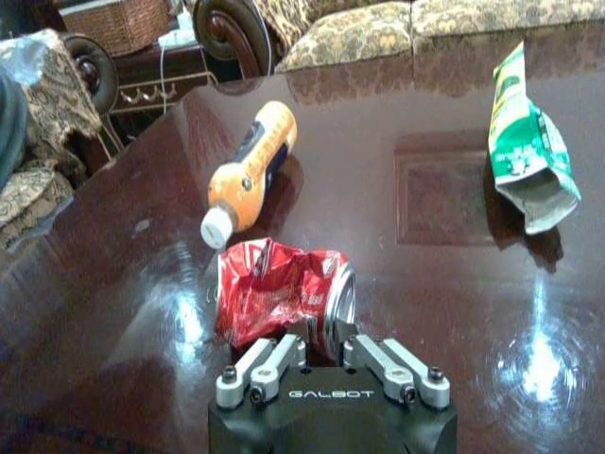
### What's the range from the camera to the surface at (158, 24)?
60.8 in

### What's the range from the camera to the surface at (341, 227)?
13.3 in

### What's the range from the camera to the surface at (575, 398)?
7.5 in

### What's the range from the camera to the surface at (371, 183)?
15.1 in

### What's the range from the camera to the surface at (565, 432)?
7.1 in

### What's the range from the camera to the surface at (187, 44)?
53.1 in

